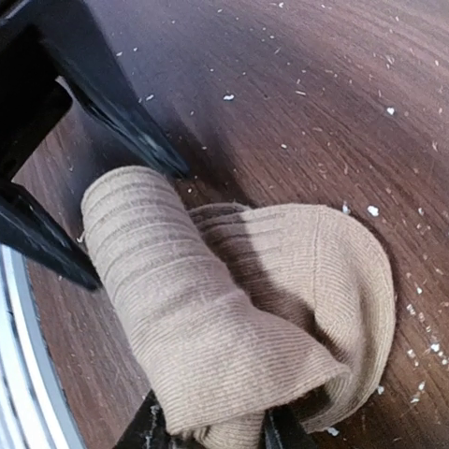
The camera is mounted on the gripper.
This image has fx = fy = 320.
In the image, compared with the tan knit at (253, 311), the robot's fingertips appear lower.
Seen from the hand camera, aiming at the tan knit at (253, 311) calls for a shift up.
